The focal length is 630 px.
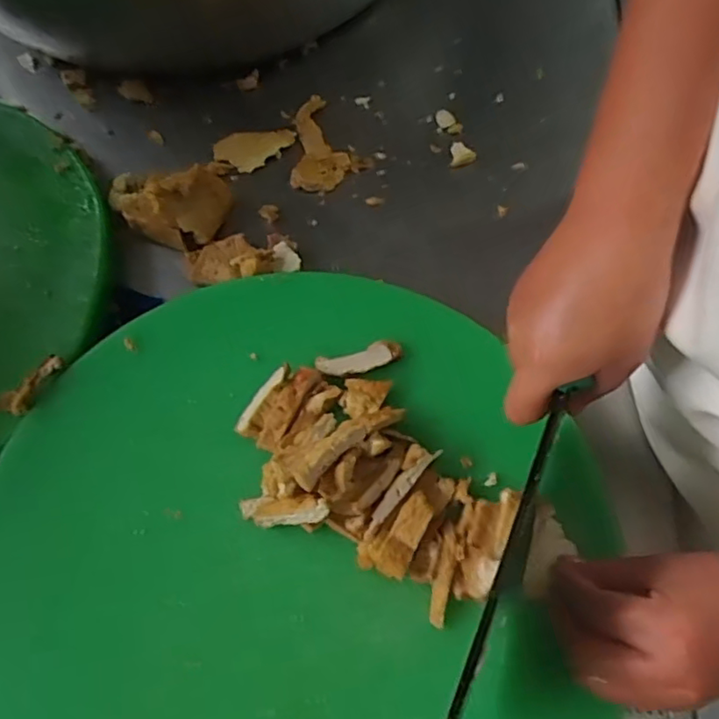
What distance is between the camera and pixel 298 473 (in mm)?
360

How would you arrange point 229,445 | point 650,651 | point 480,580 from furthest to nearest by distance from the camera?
point 229,445 > point 480,580 > point 650,651

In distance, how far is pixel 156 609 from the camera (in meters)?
0.38

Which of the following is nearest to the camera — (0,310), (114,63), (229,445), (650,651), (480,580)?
(650,651)

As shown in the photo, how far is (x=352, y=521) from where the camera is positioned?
0.37 m

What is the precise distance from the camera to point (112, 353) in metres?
0.44

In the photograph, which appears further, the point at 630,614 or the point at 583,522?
the point at 583,522

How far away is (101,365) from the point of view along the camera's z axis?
437mm

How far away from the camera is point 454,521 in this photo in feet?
1.27

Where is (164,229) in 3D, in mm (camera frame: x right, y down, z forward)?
(-161, -108, 517)

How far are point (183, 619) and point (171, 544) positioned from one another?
45 millimetres

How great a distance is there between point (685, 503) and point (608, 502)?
4.9 centimetres

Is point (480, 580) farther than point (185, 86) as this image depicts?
No

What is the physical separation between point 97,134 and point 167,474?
0.38 meters

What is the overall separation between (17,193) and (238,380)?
0.909 ft

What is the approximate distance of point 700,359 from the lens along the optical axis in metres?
0.28

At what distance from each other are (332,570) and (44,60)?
59.1cm

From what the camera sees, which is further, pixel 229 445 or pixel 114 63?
pixel 114 63

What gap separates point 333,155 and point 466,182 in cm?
11.9

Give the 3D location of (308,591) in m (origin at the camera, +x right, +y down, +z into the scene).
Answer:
(-0.031, 0.140, 0.378)

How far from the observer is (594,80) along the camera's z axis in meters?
0.57

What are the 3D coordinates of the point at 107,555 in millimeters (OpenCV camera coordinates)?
(-157, 122, 389)

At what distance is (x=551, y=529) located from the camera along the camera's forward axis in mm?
381
